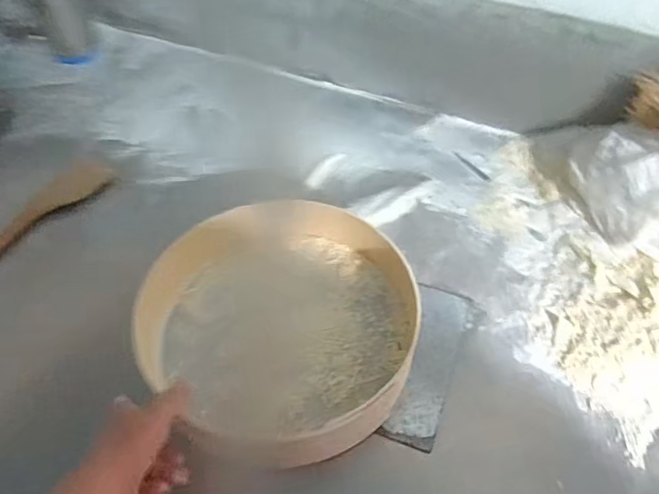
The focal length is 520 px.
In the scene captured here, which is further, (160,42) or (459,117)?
(160,42)

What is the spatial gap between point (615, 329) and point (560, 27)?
1.260 ft

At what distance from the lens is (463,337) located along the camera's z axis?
24.49 inches

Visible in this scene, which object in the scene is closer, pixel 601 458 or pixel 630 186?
pixel 601 458

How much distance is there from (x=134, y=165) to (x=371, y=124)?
381 mm

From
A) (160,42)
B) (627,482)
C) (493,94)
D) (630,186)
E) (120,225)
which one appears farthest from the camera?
(160,42)

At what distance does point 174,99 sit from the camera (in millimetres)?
905

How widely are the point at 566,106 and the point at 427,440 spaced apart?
507mm

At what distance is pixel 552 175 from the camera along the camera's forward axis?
2.470 ft

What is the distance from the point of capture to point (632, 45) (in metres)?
0.637

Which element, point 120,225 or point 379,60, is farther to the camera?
point 379,60

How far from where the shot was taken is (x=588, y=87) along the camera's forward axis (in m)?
0.708

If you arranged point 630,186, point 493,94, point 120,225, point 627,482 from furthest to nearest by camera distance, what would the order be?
point 493,94
point 120,225
point 630,186
point 627,482

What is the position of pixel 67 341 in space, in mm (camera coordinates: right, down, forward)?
(-337, 122, 676)

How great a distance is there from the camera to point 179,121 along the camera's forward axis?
87.8 cm

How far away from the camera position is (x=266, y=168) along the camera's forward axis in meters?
0.809

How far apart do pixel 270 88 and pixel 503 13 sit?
39.2 cm

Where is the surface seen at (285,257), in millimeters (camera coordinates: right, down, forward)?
(-56, 13, 667)

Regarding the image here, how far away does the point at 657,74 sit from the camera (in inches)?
25.09

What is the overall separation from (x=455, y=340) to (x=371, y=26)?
495 mm

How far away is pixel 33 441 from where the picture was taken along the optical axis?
24.31 inches

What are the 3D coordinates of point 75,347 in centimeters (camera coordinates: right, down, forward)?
(-32.8, 13.0, 67.8)

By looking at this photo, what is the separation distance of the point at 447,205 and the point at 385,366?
27.6 cm
